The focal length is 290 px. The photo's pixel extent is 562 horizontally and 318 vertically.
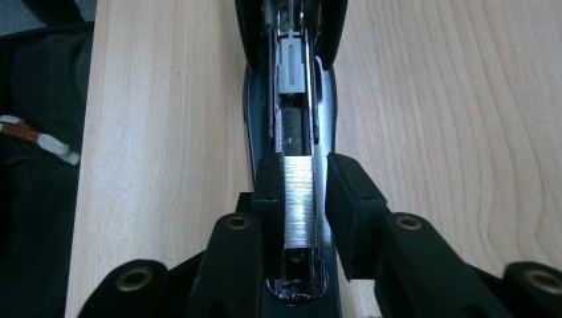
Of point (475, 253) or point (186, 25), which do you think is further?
point (186, 25)

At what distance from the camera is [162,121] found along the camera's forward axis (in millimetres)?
173

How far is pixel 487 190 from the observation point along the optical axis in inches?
6.27

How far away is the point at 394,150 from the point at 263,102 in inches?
3.16

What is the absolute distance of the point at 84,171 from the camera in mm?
167

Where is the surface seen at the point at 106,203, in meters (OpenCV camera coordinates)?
(-0.098, 0.025, 0.162)

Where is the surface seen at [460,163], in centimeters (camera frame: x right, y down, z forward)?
(10.3, 0.3, 16.3)

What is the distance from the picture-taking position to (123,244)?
156mm

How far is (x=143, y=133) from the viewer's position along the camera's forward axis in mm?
172

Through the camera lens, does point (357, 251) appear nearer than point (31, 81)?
Yes

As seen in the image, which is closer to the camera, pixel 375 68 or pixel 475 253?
pixel 475 253

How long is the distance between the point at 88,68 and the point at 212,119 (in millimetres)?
178

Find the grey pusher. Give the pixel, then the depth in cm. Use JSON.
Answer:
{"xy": [290, 66], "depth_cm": 13.4}

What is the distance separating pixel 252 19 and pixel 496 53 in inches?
6.17

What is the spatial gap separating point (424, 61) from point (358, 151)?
7.4 centimetres

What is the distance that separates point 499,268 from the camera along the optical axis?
5.87 inches

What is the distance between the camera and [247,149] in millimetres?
168

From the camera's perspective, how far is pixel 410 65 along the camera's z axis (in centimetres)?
17.9
